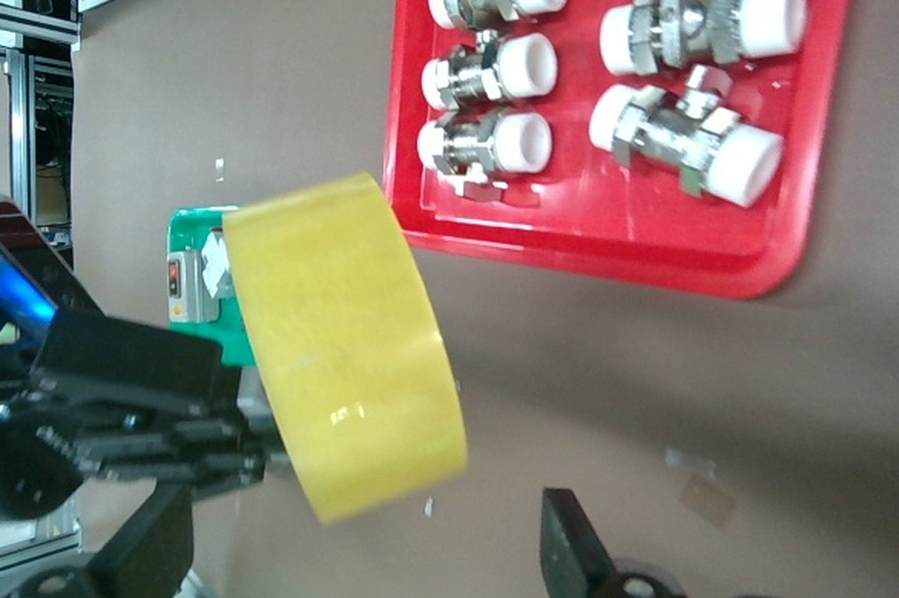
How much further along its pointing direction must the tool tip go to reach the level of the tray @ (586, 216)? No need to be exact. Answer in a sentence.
In the pointing direction, the distance still to close between the jaws and the tray @ (586, 216) is 0.26 m.

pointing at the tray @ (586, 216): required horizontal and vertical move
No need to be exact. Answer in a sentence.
To line the gripper up with the tray @ (586, 216), it should move 0.14 m to the right and 0.08 m up.

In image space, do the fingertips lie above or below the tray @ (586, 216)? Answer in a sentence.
The fingertips appear below the tray @ (586, 216) in the picture.

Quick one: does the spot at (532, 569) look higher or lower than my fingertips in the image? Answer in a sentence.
In the image, the spot at (532, 569) appears lower than the fingertips.

